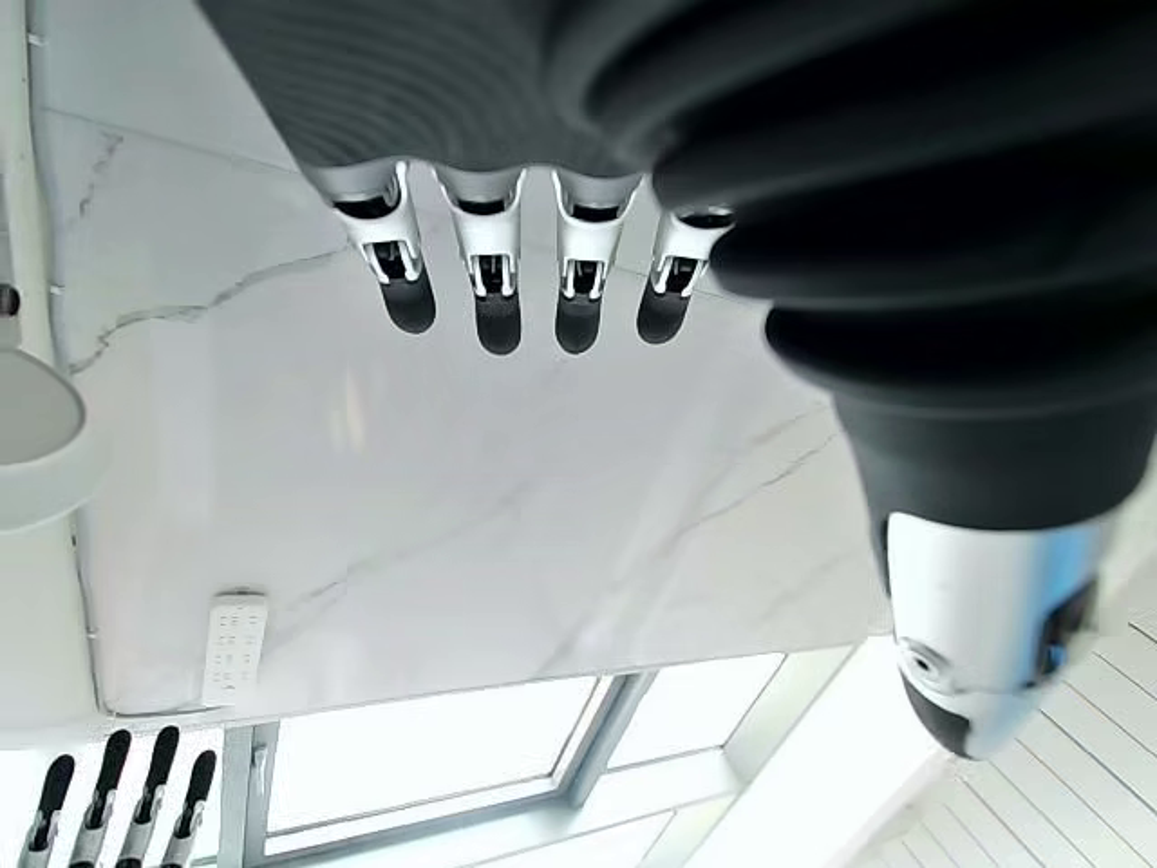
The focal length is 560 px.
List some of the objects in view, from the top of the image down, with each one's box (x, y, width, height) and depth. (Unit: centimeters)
white power strip: [201, 593, 67, 114]; 65.8 cm
window: [268, 678, 329, 159]; 120.1 cm

